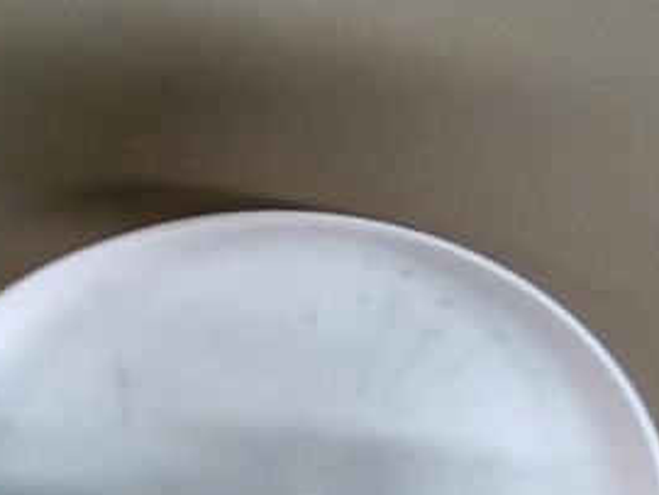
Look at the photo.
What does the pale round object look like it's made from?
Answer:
It looks like smooth plastic or glazed ceramic, though the blur makes it hard to tell.
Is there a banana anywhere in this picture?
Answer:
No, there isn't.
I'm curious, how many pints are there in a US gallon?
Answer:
There are 8 US pints in one US gallon.
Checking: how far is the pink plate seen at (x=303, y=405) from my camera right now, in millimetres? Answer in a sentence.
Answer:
The pink plate seen at (x=303, y=405) appears at a camera distance of 209 millimetres.
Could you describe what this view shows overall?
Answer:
A pale, round, plate-like object with a raised rim fills the lower part of the view, with faint dark marks on its surface. Behind it is a plain brownish surface with a soft shadow near the rim. The picture is rather blurry.
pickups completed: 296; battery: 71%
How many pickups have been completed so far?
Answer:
296 pickups
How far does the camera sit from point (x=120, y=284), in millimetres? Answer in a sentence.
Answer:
By my estimate, point (x=120, y=284) is 189 millimetres from the camera.
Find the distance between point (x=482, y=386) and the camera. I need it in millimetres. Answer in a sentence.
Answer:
The distance from the camera to point (x=482, y=386) is 211 millimetres.
